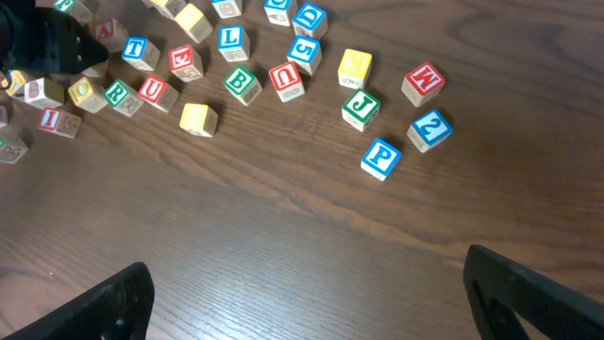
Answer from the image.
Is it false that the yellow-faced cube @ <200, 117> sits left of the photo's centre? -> no
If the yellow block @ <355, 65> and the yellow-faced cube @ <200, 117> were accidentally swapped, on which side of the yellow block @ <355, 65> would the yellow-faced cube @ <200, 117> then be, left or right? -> right
